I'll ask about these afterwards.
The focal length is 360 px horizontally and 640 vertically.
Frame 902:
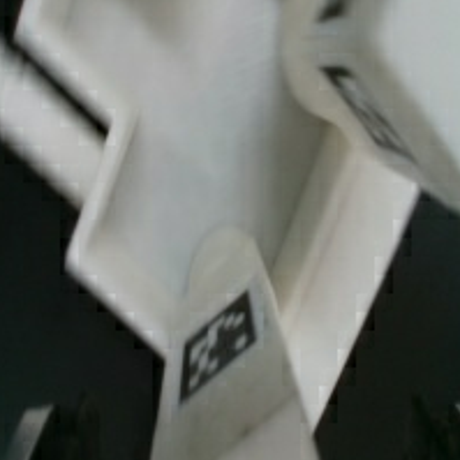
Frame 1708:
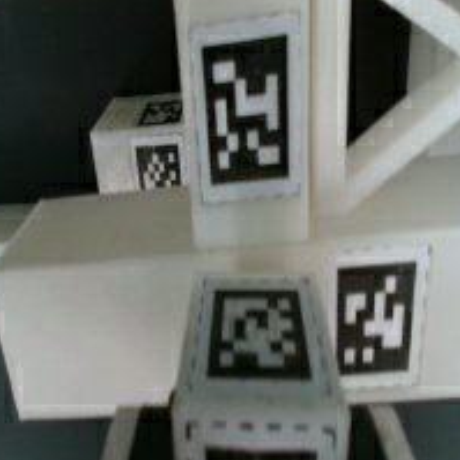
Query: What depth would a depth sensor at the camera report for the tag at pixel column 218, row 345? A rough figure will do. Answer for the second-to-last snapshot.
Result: 9 cm
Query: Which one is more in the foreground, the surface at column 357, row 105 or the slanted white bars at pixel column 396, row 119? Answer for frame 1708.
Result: the slanted white bars at pixel column 396, row 119
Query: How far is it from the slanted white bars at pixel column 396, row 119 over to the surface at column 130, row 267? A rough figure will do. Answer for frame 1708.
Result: 8 cm
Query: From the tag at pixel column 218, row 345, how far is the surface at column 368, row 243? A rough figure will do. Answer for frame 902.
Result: 6 cm
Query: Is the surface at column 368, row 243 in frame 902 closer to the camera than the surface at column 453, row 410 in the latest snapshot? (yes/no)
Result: yes
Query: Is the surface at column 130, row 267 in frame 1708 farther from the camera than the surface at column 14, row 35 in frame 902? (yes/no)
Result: no
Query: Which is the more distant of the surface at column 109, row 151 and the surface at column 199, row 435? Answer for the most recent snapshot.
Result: the surface at column 109, row 151
